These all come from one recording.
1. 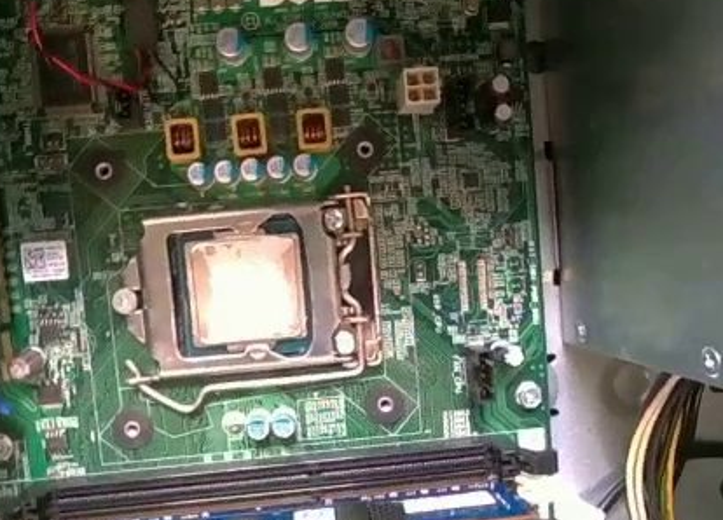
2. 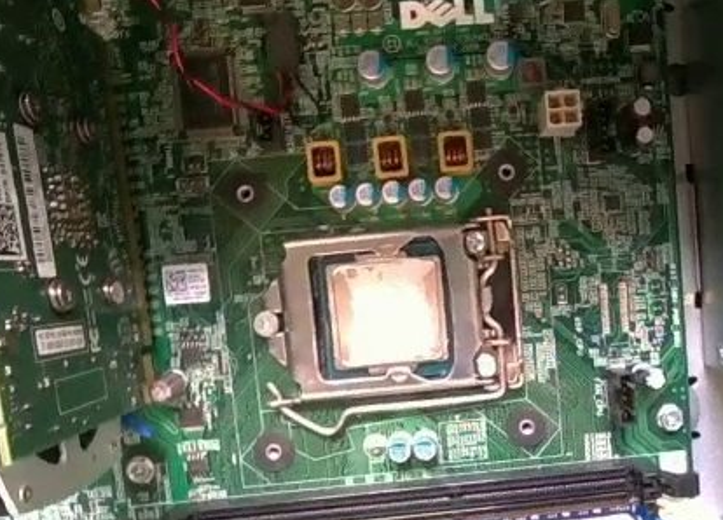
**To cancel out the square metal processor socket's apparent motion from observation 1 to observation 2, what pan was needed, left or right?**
right

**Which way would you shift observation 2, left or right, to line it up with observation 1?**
left

